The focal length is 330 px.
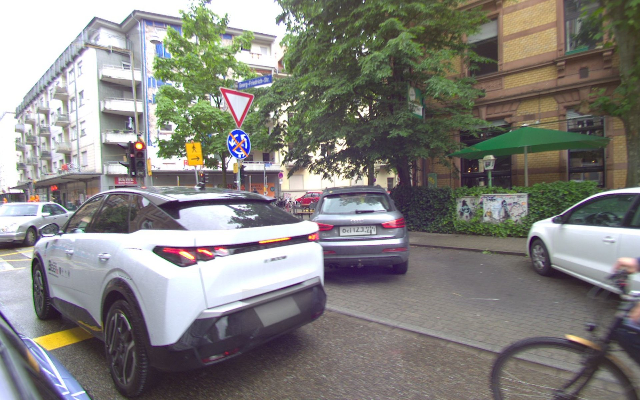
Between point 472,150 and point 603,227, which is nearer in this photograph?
point 603,227

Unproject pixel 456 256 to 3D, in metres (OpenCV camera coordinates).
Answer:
(3.00, 1.19, 7.07)

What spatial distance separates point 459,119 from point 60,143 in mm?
42971

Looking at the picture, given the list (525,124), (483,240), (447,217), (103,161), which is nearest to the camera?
(483,240)

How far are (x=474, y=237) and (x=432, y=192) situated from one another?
5.84 feet

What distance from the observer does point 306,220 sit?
3.19 m

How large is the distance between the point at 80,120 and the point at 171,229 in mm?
35037

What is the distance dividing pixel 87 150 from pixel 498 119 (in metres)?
32.9

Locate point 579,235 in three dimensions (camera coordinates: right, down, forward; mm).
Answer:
(3638, 487, 4571)

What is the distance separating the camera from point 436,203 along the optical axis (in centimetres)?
976

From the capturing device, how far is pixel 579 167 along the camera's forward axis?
10928mm

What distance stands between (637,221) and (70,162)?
145 ft

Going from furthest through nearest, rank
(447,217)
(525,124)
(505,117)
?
1. (505,117)
2. (525,124)
3. (447,217)

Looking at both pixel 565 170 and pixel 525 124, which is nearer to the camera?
pixel 525 124

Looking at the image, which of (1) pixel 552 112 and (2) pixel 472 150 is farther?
(1) pixel 552 112

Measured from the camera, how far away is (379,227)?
17.0ft

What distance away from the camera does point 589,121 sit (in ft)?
35.3

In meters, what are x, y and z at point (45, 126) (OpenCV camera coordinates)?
(-33.03, -8.56, 40.70)

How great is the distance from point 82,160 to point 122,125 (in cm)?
517

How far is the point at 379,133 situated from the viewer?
8.60 meters

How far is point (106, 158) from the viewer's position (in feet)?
98.7

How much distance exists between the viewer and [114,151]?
30.6 m

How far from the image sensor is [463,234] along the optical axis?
9106 mm
